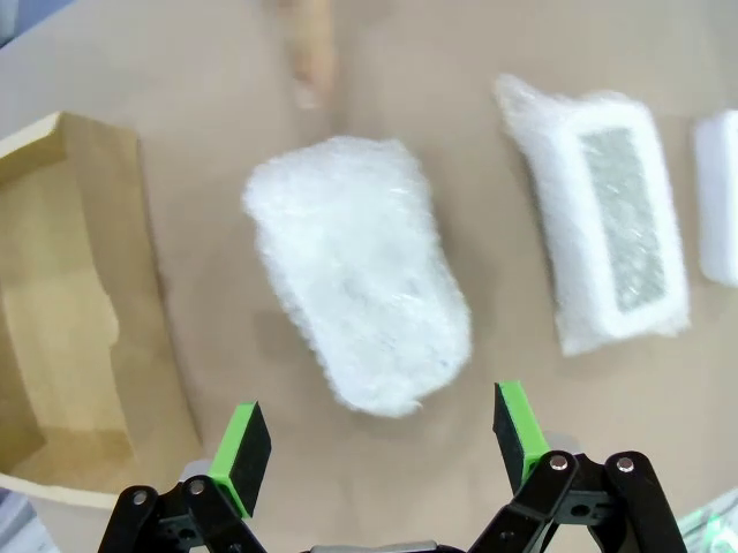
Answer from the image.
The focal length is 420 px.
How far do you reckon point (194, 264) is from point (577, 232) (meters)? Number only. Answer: 0.248
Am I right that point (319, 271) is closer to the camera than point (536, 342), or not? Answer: Yes
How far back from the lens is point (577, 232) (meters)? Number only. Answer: 0.221
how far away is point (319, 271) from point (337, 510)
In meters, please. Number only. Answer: 0.210
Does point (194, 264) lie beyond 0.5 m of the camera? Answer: No
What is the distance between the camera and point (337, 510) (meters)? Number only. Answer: 0.301
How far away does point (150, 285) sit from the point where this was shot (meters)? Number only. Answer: 0.259
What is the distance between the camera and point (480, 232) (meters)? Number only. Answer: 0.271
